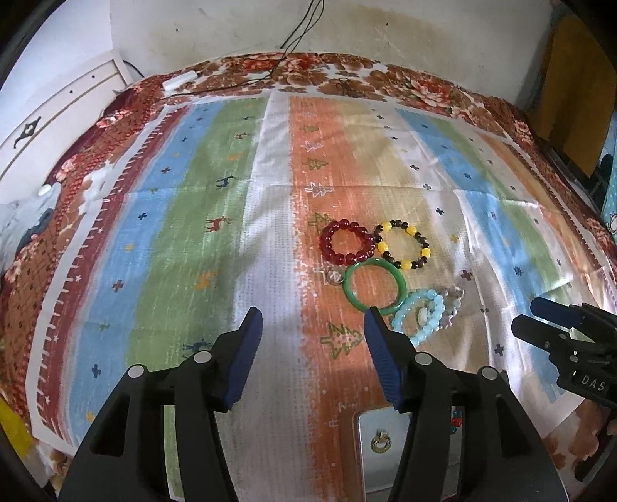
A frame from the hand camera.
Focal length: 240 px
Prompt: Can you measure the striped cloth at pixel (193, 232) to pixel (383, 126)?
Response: 485 mm

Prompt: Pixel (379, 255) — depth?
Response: 285 mm

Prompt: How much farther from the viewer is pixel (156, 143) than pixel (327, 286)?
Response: 155 mm

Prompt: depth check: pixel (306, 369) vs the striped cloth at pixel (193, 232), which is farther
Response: the striped cloth at pixel (193, 232)

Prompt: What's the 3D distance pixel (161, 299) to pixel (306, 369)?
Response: 173 mm

